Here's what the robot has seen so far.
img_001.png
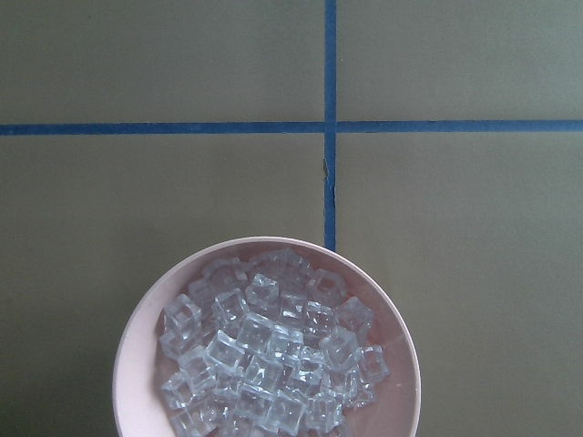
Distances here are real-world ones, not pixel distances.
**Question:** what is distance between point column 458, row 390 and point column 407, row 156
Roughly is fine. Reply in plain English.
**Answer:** Close to 0.21 m.

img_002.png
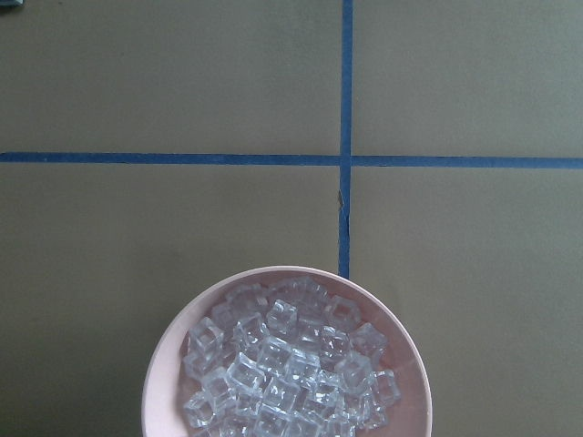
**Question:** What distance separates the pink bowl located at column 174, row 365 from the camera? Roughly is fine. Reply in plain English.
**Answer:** About 0.33 m from the camera.

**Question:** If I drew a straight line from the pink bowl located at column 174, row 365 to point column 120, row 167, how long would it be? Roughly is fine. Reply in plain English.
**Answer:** About 0.20 m apart.

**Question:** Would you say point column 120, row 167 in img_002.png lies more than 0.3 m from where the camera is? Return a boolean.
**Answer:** true

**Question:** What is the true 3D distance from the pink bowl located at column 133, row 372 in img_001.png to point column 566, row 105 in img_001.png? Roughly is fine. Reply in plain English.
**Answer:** Approximately 0.42 m.

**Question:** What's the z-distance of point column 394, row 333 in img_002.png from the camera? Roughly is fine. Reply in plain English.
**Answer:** Its depth is about 0.31 m.

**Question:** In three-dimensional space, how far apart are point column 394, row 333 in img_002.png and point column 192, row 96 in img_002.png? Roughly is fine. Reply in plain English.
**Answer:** I get 0.28 m.

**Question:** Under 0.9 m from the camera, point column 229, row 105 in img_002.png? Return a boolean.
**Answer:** true

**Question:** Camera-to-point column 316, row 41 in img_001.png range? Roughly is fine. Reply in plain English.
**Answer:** Estimated at 0.38 m.

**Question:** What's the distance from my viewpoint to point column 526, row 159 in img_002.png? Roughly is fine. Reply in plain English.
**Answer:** Close to 0.40 m.

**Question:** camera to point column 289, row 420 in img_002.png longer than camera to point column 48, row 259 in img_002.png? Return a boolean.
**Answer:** false

